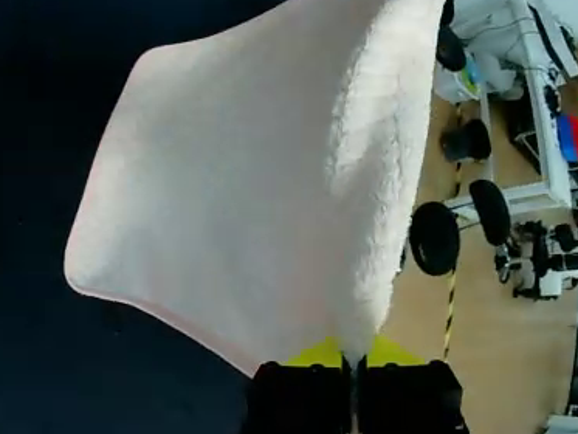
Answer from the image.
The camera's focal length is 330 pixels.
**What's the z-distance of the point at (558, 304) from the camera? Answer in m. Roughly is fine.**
It's roughly 2.62m from the lens.

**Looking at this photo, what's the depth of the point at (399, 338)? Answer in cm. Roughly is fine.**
I'd estimate 147cm.

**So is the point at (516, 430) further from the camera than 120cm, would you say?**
Yes.

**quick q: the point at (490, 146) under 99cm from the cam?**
No.

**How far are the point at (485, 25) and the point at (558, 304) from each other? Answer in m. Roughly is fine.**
Close to 3.03m.

